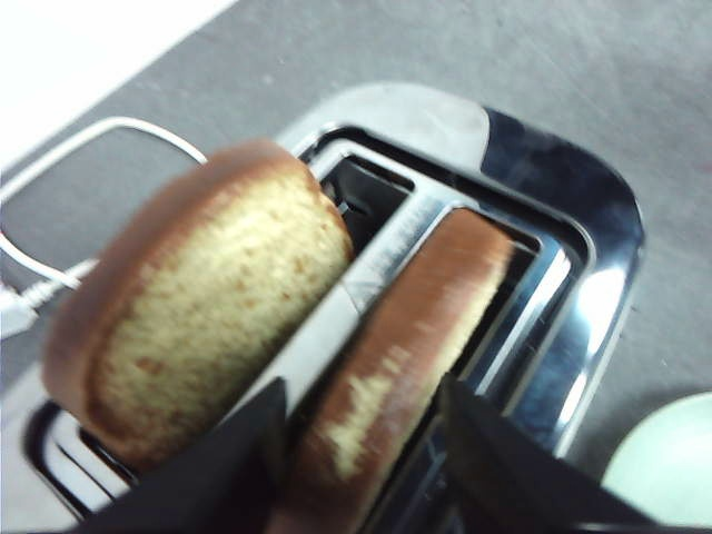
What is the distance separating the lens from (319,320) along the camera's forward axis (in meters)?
0.174

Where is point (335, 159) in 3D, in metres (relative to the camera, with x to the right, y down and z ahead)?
(-0.012, -0.045, 0.210)

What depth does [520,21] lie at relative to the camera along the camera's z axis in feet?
1.813

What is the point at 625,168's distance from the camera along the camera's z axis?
17.10 inches

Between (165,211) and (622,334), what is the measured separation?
1.066 ft

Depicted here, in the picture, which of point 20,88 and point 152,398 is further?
point 20,88

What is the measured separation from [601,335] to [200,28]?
0.577 metres

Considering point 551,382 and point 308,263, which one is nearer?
point 551,382

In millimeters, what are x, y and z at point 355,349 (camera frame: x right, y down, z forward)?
(-2, 20, 125)

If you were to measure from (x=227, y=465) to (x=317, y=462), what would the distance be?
26 millimetres

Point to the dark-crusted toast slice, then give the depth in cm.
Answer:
(406, 356), 11.6 cm

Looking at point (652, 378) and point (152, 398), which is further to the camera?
point (652, 378)

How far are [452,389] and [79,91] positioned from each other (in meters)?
0.540

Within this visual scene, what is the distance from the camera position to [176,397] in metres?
0.156

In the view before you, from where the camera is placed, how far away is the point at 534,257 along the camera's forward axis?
180mm

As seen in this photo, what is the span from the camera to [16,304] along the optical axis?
37.2 centimetres

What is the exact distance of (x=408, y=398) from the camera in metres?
0.111

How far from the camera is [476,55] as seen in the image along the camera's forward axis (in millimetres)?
526
